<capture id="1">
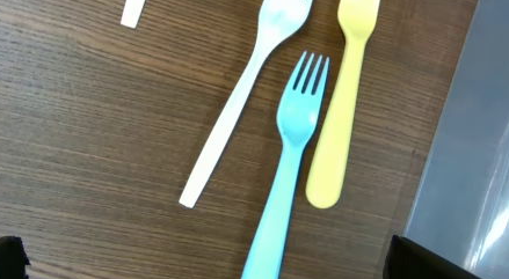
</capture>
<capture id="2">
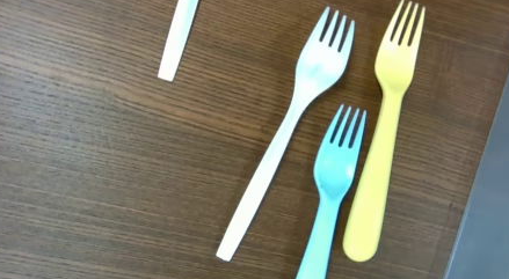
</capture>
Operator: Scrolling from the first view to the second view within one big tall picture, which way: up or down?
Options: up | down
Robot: up
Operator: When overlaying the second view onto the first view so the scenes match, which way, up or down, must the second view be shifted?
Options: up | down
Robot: up
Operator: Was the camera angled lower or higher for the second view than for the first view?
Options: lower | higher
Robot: higher
